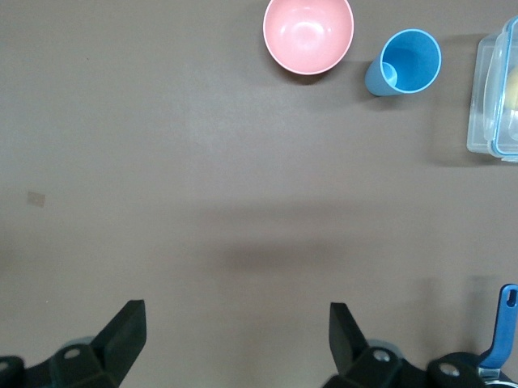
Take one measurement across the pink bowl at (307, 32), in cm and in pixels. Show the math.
True size ≈ 13.3 cm
Edges: (264, 37), (352, 37)
Size in pixels = 352 − 264 = 88 px
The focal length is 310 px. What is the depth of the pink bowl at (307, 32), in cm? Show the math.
Depth = focal length × true size ÷ size in pixels = 310 × 13.3 ÷ 88 = 46.9 cm
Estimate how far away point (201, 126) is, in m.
0.533
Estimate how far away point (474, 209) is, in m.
0.557
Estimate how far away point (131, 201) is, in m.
0.551
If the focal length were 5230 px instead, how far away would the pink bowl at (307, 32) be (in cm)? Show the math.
Depth = focal length × true size ÷ size in pixels = 5230 × 13.3 ÷ 88 = 790.4 cm
